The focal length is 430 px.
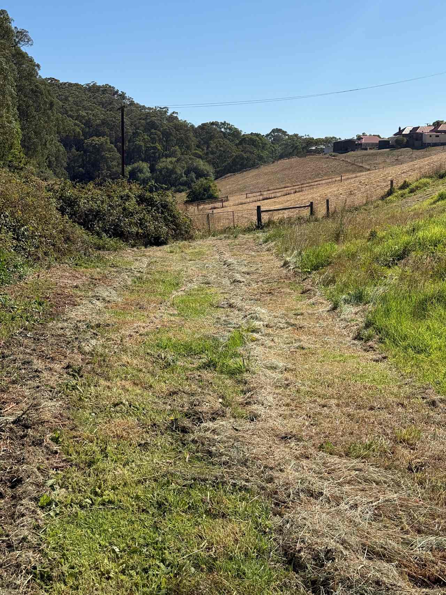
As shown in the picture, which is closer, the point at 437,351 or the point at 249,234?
the point at 437,351

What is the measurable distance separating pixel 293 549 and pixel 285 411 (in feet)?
5.91

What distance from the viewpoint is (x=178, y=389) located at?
4.93 meters

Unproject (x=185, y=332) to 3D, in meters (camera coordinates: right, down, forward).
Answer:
(-0.59, 0.55, 6.84)

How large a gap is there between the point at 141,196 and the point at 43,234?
27.9ft

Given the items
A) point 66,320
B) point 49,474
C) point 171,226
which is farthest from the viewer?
point 171,226

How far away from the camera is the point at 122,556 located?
275 cm

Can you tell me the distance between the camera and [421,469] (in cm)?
346

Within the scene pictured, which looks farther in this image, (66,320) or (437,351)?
(66,320)

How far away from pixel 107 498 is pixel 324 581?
1.62 meters

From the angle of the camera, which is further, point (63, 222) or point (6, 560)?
point (63, 222)

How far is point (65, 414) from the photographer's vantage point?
432 cm

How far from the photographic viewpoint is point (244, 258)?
1406 centimetres

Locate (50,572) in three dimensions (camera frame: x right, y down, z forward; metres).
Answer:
(-1.05, 1.66, 2.61)

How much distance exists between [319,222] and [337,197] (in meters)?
19.2

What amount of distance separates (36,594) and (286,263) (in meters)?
10.0

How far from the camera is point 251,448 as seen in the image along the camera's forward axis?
376cm

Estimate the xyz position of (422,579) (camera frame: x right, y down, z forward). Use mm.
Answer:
(1158, 1635, 2512)

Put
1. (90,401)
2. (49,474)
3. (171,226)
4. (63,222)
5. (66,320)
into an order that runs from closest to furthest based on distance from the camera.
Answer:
(49,474)
(90,401)
(66,320)
(63,222)
(171,226)

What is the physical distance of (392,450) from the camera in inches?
146

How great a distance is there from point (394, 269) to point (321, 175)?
58.9 m

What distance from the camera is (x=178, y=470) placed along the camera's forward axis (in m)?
3.51

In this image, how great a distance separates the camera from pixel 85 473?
3.50 m
